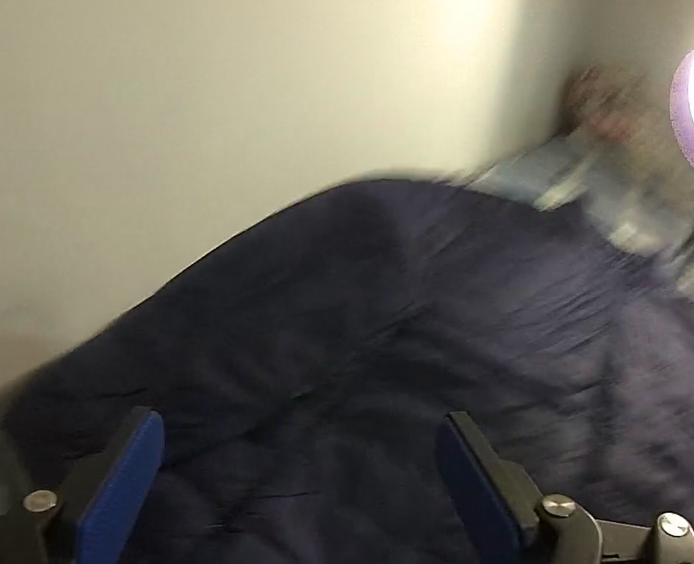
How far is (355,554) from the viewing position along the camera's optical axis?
0.229 metres

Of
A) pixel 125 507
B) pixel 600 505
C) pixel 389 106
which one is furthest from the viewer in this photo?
pixel 389 106

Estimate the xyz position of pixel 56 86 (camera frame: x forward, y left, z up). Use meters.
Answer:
(0.235, 0.194, 0.136)

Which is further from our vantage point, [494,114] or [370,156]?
[494,114]

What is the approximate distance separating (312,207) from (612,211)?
1.891 ft

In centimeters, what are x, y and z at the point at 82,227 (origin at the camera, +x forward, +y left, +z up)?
(30.8, 20.8, 4.5)

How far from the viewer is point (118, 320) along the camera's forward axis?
37.1 centimetres

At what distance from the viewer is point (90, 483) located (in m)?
0.074

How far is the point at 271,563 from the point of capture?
0.216m

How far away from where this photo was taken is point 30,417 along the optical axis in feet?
0.893

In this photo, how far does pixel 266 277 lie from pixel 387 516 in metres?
0.244

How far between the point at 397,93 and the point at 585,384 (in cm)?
40.7

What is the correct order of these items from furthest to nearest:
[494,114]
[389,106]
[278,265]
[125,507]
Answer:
[494,114], [389,106], [278,265], [125,507]

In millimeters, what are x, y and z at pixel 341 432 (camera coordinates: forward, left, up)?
(302, 2, -105)

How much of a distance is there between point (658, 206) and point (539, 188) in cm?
32.2

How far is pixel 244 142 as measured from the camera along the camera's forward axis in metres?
0.398

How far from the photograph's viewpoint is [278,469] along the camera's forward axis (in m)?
0.273

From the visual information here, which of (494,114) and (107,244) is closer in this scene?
(107,244)

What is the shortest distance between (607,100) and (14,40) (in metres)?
1.215

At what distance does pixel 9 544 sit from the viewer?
5.3cm

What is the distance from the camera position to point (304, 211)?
0.487 meters

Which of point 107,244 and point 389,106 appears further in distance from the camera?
point 389,106

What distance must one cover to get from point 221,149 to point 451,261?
24.9 centimetres
